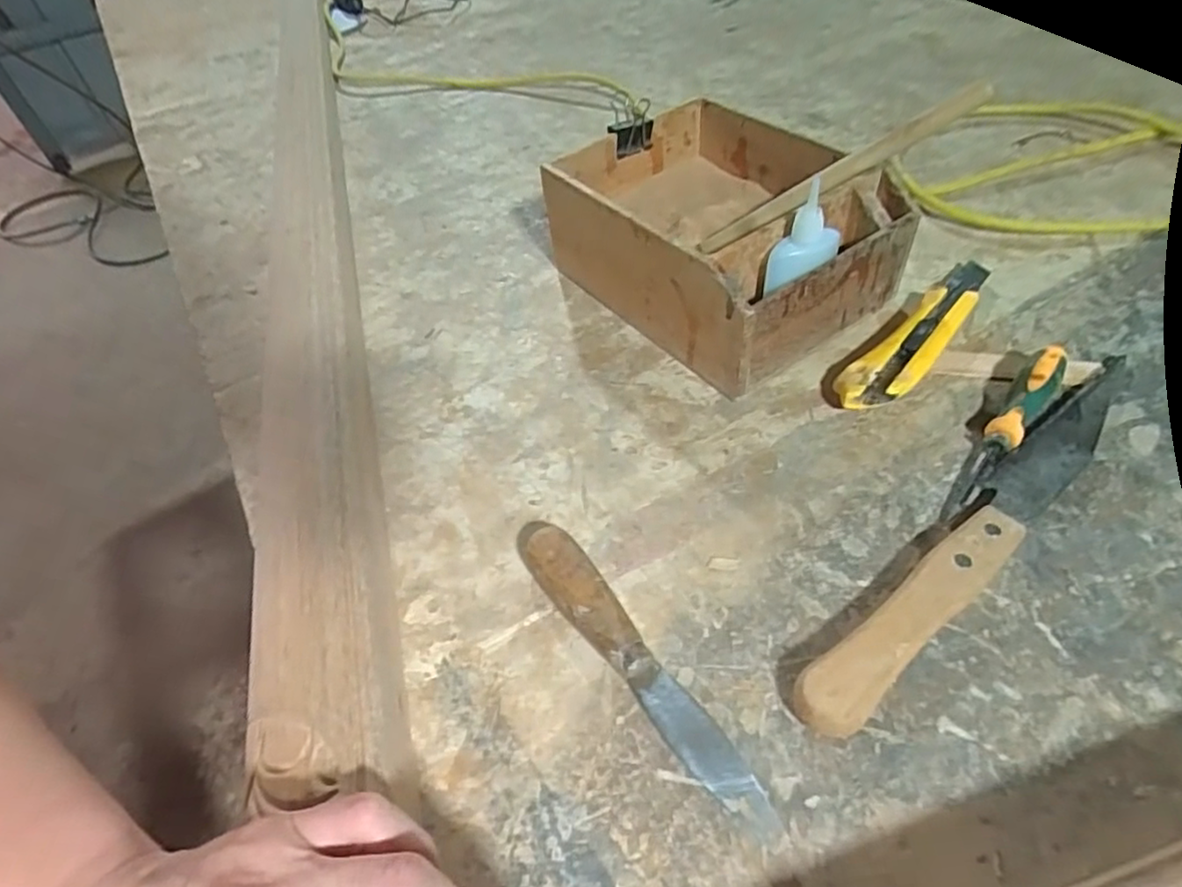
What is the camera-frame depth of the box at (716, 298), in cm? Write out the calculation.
Opposite edges: (607, 135), (856, 321)
Physical size parallel to the image plane ~ 21.3 cm
Size in the image = sqrt((856 - 607)**2 + (321 - 135)**2) = 311 px
Focal length ~ 650 px
Distance = focal length * physical size / size in the image = 650 * 21.3 / 311 = 44.5 cm
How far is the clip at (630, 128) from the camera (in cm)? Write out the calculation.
Opposite edges: (626, 98), (626, 156)
Physical size parallel to the image plane ~ 4.2 cm
Size in the image = 156 - 98 = 58 px
Distance = focal length * physical size / size in the image = 650 * 4.2 / 58 = 47.1 cm
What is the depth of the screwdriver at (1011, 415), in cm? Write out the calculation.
Opposite edges: (1066, 367), (961, 500)
Physical size parallel to the image plane ~ 9.2 cm
Size in the image = sqrt((1066 - 961)**2 + (500 - 367)**2) = 169 px
Distance = focal length * physical size / size in the image = 650 * 9.2 / 169 = 35.4 cm
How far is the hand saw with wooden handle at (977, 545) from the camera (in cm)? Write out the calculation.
Opposite edges: (1122, 379), (801, 722)
Physical size parallel to the image plane ~ 23.4 cm
Size in the image = sqrt((1122 - 801)**2 + (722 - 379)**2) = 470 px
Distance = focal length * physical size / size in the image = 650 * 23.4 / 470 = 32.4 cm
